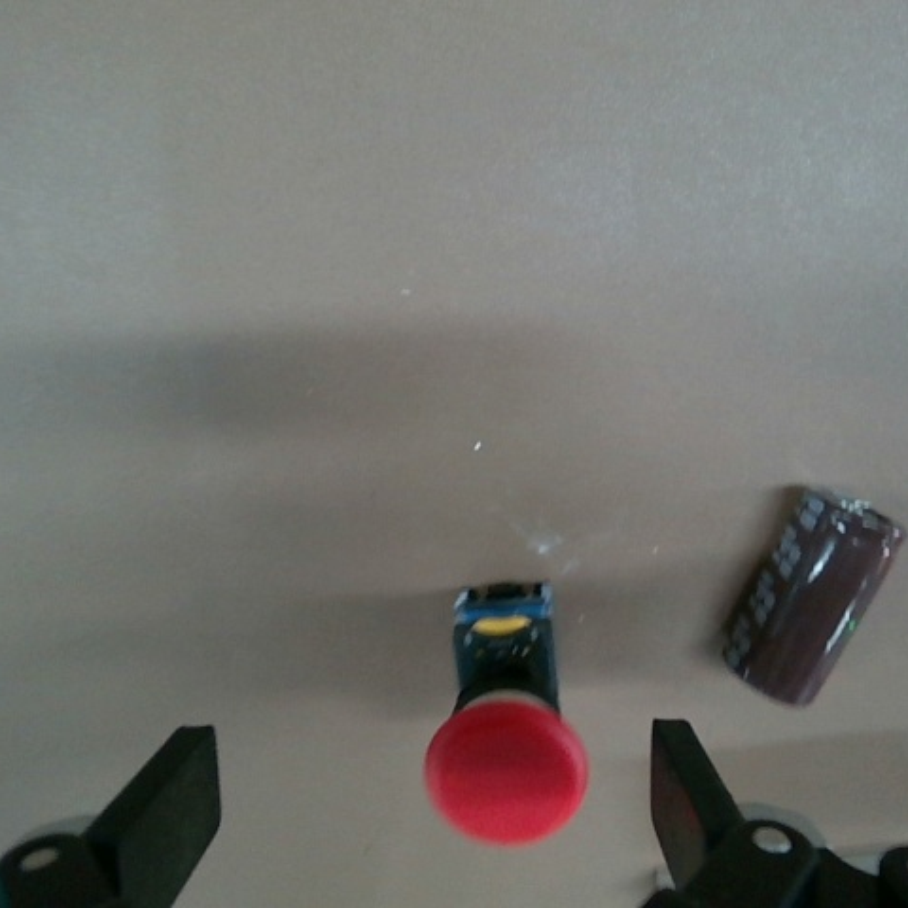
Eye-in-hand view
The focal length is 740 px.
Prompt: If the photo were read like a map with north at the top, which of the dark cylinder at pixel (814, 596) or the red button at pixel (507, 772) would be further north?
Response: The dark cylinder

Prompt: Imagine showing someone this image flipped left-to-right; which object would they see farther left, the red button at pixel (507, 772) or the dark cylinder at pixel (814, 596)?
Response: The dark cylinder

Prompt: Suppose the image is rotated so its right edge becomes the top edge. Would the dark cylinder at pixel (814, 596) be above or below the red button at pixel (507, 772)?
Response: Above

